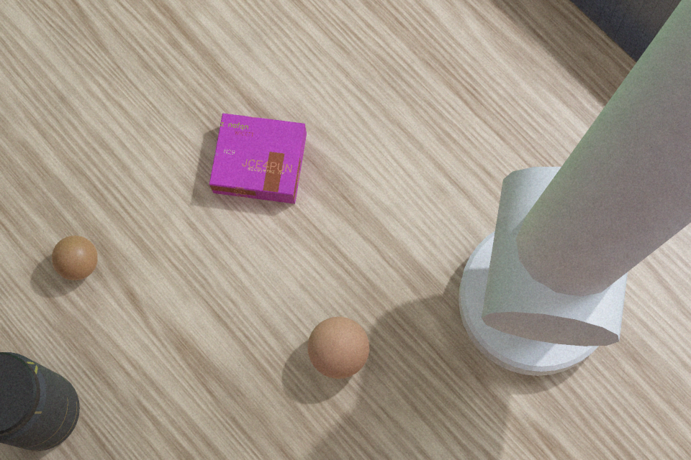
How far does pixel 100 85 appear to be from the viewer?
115.3cm

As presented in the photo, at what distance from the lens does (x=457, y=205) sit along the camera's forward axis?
1.106 meters

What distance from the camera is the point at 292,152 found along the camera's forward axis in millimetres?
1095

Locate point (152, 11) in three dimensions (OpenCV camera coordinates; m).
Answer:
(-0.198, -0.226, 1.173)

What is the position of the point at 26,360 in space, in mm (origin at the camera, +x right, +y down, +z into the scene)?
(-269, 110, 961)

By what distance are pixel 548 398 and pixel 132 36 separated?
550 millimetres

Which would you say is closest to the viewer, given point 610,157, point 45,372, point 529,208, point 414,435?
point 610,157

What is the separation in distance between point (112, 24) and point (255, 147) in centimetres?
21.4

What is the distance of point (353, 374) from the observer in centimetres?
103.5

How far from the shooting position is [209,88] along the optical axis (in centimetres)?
114.8

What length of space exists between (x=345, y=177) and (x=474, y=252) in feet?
0.499

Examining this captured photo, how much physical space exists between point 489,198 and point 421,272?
3.91 inches

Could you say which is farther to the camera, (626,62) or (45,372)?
(626,62)

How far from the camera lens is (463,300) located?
104.8 cm

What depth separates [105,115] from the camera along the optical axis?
1144 millimetres

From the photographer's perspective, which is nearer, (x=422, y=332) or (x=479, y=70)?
(x=422, y=332)

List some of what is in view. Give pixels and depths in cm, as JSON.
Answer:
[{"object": "box", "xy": [258, 158], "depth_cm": 109.4}]

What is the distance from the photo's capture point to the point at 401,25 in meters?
1.159
